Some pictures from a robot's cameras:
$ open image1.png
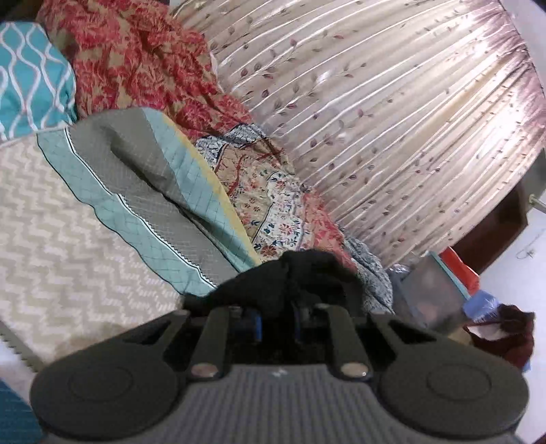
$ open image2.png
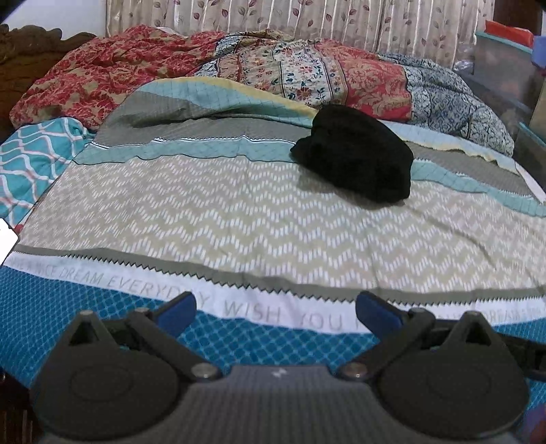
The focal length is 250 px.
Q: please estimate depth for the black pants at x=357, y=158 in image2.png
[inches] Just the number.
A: 14.2
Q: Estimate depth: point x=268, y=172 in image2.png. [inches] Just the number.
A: 17.7
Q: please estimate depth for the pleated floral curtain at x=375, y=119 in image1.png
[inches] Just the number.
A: 44.7
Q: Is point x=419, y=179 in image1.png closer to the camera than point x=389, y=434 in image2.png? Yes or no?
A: No.
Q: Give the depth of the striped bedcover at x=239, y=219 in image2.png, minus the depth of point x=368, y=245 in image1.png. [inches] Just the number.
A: -44.7
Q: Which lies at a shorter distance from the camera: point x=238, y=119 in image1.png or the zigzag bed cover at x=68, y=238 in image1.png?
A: zigzag bed cover at x=68, y=238 in image1.png
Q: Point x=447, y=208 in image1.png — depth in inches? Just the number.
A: 53.0
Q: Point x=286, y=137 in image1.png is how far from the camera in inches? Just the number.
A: 46.4
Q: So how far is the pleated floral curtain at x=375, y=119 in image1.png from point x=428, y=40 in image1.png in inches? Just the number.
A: 24.8
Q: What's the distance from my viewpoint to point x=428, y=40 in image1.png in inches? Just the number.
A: 35.4
